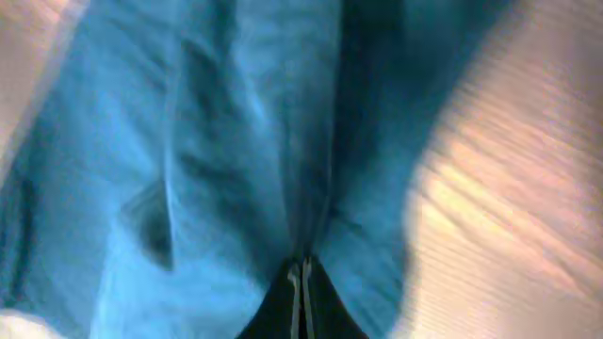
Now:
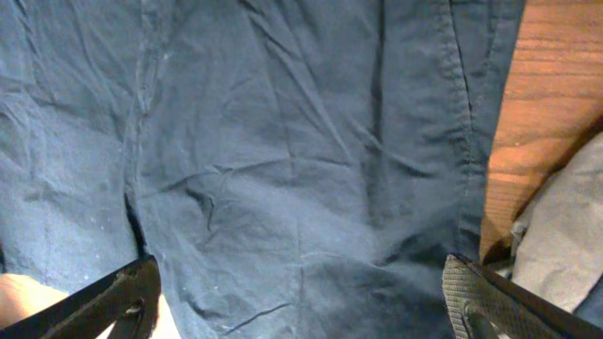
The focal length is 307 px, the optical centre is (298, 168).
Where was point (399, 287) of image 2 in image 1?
out of view
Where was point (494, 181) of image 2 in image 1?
out of view
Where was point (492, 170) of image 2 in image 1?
out of view
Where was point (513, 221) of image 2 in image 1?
out of view
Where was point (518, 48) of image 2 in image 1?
out of view
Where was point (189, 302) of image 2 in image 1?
out of view
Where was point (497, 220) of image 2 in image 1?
out of view
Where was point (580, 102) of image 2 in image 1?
out of view
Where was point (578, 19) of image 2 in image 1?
out of view
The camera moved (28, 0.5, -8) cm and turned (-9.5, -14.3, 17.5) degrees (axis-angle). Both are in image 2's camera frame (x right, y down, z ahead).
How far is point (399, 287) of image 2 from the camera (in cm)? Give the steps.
Same point in image 1: out of view, so can't triangulate
Estimated depth ≈ 26.3 cm
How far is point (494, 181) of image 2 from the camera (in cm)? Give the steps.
Same point in image 1: out of view, so can't triangulate
Estimated depth ≈ 21.3 cm
